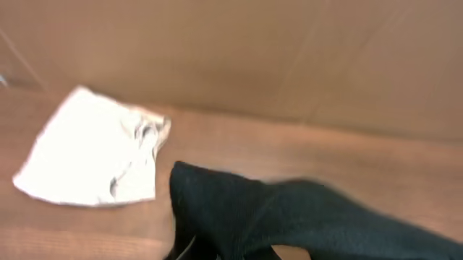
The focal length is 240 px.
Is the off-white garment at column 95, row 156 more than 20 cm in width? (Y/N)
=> Y.
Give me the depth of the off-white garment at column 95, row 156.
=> 22.0 in.
